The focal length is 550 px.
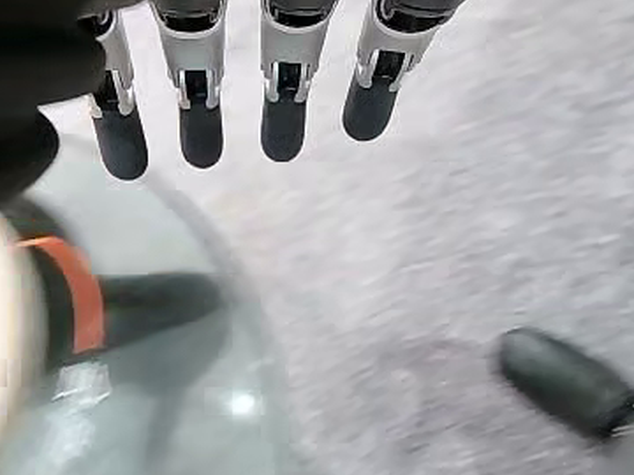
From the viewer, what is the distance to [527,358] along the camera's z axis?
0.552 meters

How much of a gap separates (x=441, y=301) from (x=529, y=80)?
0.255 meters

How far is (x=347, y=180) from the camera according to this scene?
0.671 meters

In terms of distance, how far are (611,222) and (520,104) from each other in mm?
154

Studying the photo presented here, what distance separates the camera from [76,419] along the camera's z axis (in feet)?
0.934

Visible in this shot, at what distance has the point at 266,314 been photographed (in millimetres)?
661

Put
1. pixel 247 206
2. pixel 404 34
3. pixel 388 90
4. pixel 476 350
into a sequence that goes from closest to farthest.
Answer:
pixel 404 34
pixel 388 90
pixel 476 350
pixel 247 206

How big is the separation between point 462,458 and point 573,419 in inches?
4.27

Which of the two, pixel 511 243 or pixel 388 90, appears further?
pixel 511 243

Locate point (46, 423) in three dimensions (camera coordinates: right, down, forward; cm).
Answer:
(-14.7, 10.2, 28.0)

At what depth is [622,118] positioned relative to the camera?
1.987 ft

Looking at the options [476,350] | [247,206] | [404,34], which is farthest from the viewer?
[247,206]

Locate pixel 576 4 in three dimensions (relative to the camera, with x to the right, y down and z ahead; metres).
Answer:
(0.270, -0.244, 0.650)

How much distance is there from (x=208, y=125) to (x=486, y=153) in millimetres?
517

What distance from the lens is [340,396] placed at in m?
0.615

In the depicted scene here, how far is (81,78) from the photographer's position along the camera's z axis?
0.066m

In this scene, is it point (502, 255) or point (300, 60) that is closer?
point (300, 60)

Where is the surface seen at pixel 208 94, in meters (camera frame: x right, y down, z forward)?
(-0.030, -0.040, 0.154)

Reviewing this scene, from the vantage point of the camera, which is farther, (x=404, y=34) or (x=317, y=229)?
(x=317, y=229)

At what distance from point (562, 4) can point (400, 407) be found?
0.464 metres

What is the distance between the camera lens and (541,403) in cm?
55.3

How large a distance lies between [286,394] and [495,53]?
44.7 centimetres

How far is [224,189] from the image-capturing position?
0.715 meters
